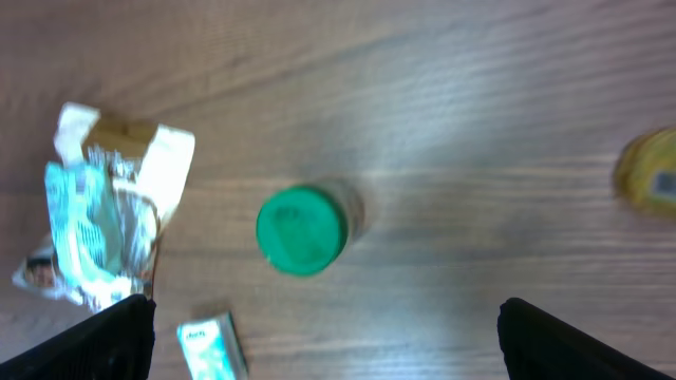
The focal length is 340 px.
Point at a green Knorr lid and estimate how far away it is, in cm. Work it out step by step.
Location: (301, 225)
Endpoints: (267, 200), (332, 259)
Span in the image = √((332 − 267)² + (259 − 200)²) = 88 px
Real span ≈ 6.3 cm
Depth = focal length × real span ÷ span in the image = 340 × 6.3 ÷ 88 = 24.3 cm
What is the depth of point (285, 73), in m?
0.324
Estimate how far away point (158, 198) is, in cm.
36.0
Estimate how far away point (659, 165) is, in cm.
22.0
